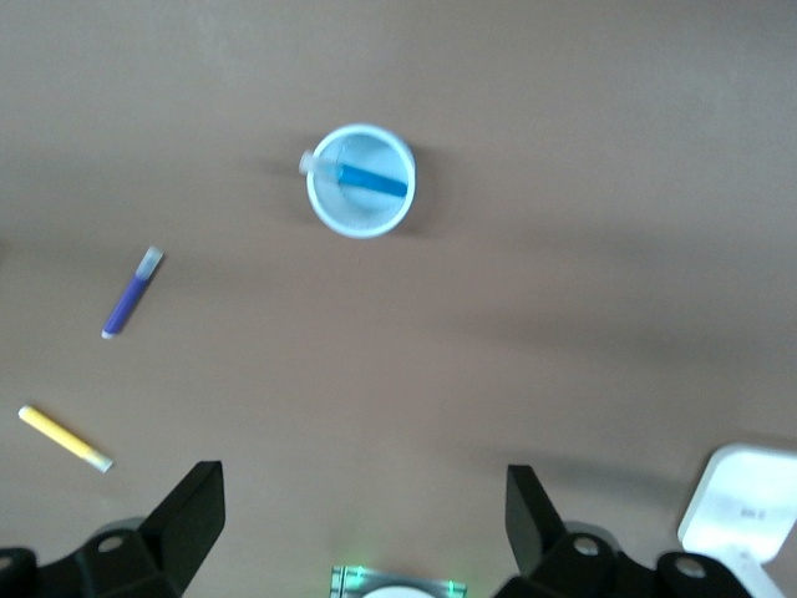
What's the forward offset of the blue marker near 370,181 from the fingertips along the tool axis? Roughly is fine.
28 cm
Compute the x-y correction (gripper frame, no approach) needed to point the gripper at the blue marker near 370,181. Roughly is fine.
1 cm to the left, 13 cm up
